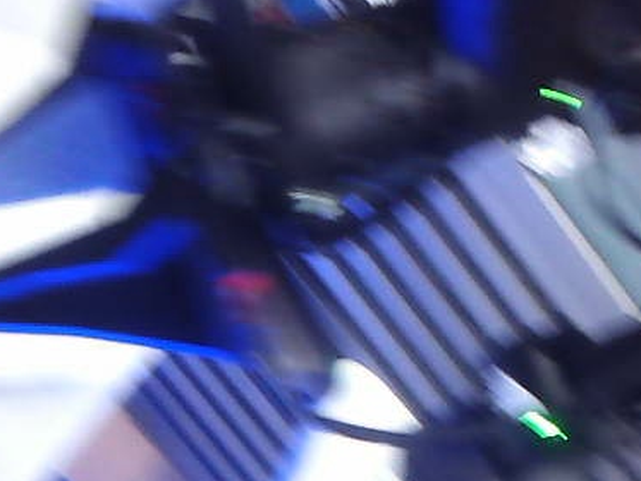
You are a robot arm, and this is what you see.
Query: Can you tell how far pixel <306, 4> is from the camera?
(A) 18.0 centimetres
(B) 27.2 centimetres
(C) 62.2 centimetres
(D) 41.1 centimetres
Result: (C) 62.2 centimetres
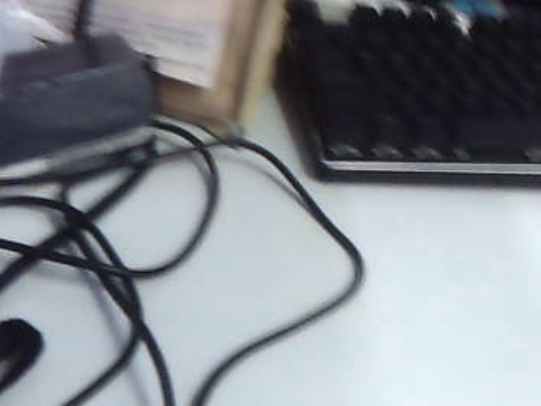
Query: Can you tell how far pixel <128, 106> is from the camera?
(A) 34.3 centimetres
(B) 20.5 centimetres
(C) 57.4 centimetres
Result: (A) 34.3 centimetres
